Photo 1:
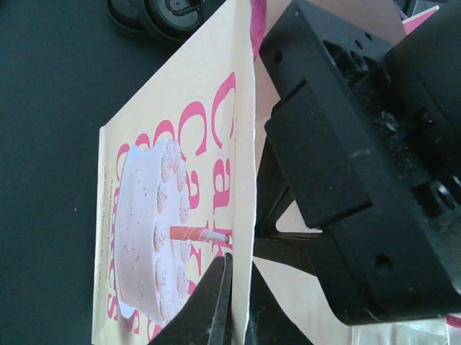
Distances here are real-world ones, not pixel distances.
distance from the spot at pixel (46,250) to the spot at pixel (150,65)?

26.4 centimeters.

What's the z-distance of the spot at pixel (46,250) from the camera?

32.3 centimeters.

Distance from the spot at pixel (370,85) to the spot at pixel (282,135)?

2.1 centimeters.

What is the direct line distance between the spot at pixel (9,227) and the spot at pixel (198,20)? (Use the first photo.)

34.3 centimeters.

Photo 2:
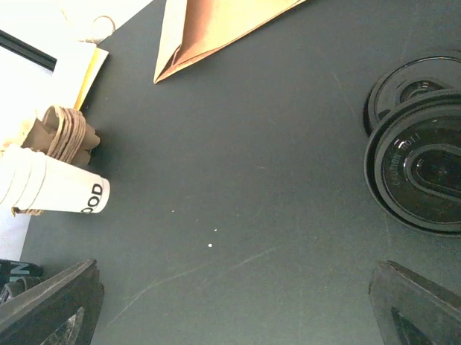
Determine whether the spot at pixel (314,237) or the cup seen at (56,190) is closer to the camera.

The spot at pixel (314,237).

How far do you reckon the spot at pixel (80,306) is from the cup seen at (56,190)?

39.0 centimeters.

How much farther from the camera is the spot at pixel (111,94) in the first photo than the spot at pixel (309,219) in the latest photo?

11.5 centimeters.

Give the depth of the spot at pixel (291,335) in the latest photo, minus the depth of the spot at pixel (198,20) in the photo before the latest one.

-13.7 centimeters.

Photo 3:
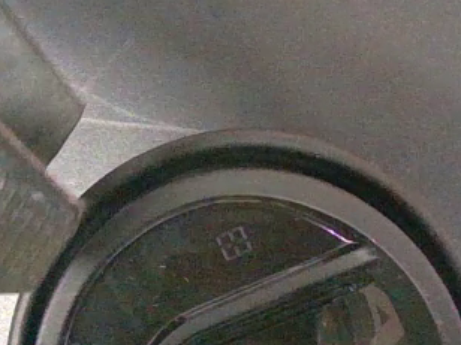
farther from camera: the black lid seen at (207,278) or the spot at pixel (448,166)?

The spot at pixel (448,166).

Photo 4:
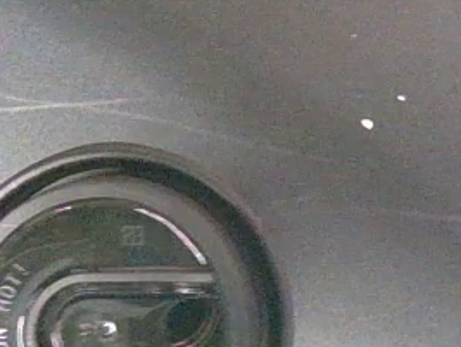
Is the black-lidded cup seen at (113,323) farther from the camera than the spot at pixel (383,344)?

No.

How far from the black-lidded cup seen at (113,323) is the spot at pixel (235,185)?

11.6 centimeters.

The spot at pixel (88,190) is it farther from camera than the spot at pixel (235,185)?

No.

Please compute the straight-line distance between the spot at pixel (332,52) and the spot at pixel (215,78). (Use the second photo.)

15.9 centimeters.

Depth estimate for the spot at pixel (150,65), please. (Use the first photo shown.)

38.3 centimeters.

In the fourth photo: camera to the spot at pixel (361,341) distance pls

25.7 centimeters.

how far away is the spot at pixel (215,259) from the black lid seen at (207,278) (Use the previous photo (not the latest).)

0.4 centimeters.

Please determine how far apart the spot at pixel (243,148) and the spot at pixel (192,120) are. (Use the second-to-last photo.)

10.0 centimeters.

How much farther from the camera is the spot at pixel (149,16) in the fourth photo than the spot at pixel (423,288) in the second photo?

20.7 centimeters.

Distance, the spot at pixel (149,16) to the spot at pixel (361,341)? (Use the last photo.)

15.4 centimeters.

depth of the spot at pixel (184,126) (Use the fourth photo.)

27.2 centimeters.

